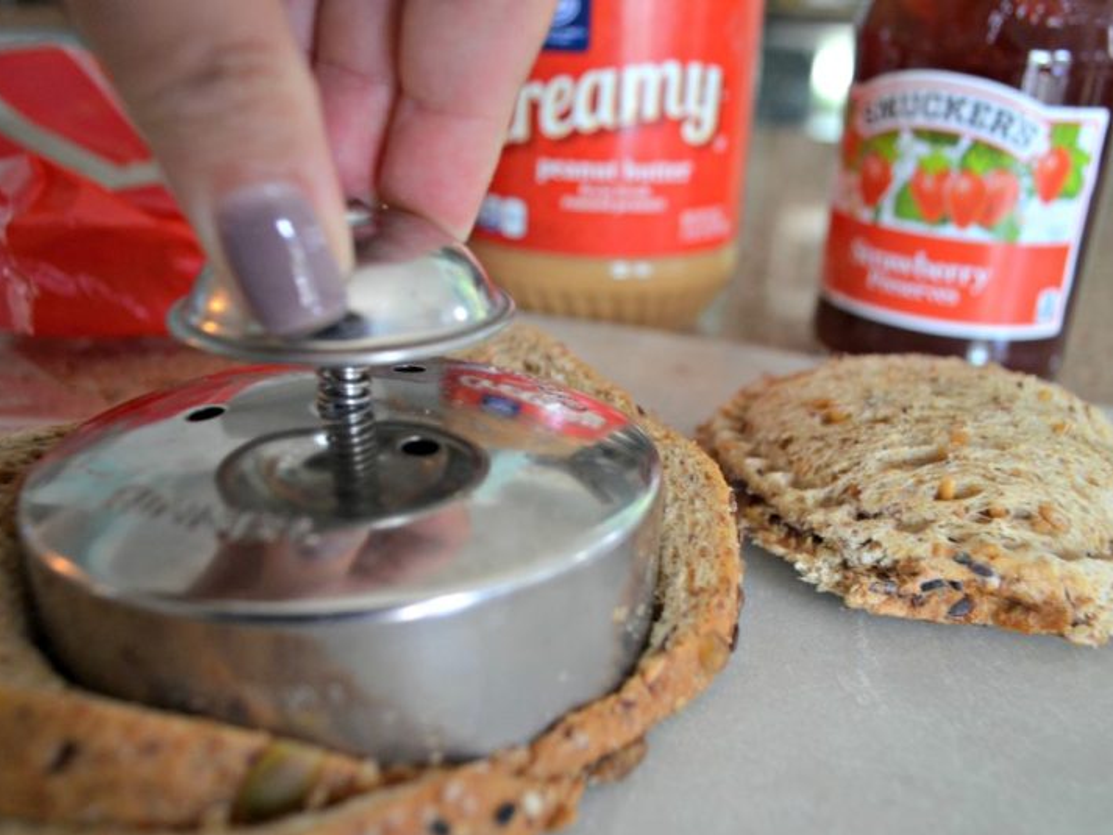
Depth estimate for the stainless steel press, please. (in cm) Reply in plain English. 18.8 cm.
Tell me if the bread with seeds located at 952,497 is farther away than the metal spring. Yes.
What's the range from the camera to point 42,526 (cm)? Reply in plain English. It's about 19.0 cm away.
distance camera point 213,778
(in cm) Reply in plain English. It's about 17.5 cm away.
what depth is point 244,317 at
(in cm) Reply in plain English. 18.5 cm, roughly.
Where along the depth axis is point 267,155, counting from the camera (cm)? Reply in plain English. Its depth is about 17.1 cm.
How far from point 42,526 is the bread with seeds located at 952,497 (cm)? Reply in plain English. Close to 14.6 cm.
